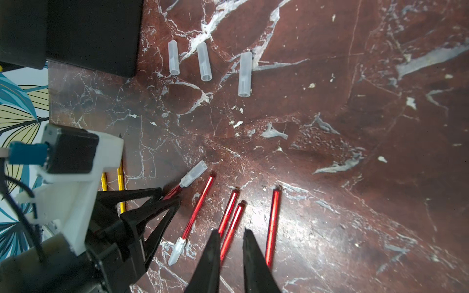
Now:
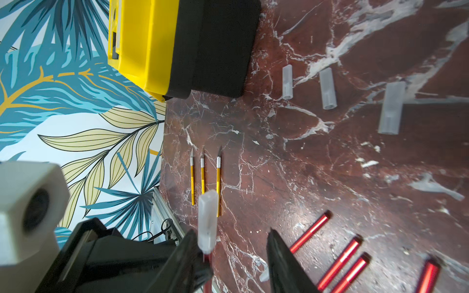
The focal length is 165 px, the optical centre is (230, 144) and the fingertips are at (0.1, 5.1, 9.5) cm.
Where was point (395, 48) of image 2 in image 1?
[244, 25]
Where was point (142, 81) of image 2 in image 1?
out of view
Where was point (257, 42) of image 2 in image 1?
[145, 17]
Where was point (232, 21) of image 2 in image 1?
out of view
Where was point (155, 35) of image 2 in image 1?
out of view
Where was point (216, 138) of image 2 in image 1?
[114, 127]
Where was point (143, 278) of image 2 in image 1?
out of view
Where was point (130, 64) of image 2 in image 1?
out of view
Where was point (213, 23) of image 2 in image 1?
out of view
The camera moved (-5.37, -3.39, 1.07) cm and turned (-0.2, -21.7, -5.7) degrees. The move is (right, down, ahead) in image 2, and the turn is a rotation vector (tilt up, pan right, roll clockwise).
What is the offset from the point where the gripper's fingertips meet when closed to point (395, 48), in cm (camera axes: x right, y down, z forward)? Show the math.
Same point in image 1: (244, 25)
Lens distortion: small
With the camera's turn undone = (244, 25) rotated by (0.2, 21.7, 5.7) degrees = (327, 14)
Parallax in x = 327 − 395 = -68 px
Pixels from centre = 327 − 230 = 97 px
Depth = (focal length × move right − pixels from centre × move ahead) / parallax = (165 × (-5.37) − 97 × 1.07) / (-68) = (-886.05 − 103.79) / (-68) = -989.84 / (-68) = 14.6 cm
Right of the camera ≈ 14.7 cm
Down from the camera ≈ -7.9 cm
Offset = (right, down, depth) − fingertips = (14.7, -7.9, 14.6) − (0.1, 5.1, 9.5) = (14.6, -13.0, 5.1) cm
Would the fingertips close on that exact spot? no
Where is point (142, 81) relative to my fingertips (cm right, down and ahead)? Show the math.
Same point in image 1: out of view, so can't triangulate
Depth by eye ≈ 19.5 cm
Right of the camera ≈ -10.4 cm
Down from the camera ≈ -6.9 cm
Offset = (right, down, depth) − fingertips = (-10.4, -6.9, 19.5) − (0.1, 5.1, 9.5) = (-10.5, -12.0, 10.0) cm
Would the fingertips close on that exact spot? no
